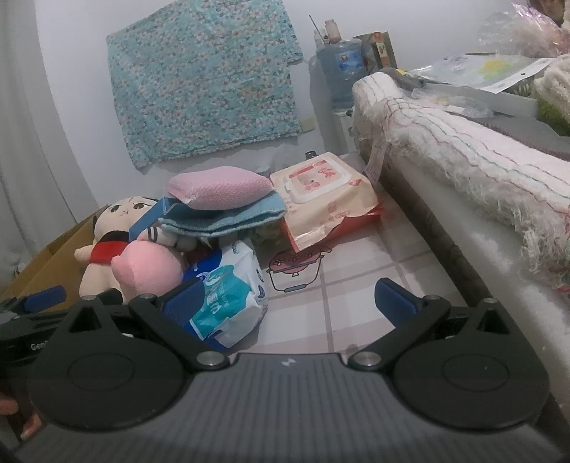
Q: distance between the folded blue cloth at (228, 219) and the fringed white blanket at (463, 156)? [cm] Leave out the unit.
21.0

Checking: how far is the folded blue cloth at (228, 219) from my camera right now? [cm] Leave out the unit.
25.6

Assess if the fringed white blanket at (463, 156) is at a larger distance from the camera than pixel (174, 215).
Nope

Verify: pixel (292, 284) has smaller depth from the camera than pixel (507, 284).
Nope

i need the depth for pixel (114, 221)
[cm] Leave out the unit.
33.4

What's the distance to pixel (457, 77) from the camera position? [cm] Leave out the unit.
27.4

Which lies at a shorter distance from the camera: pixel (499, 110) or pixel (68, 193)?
pixel (499, 110)

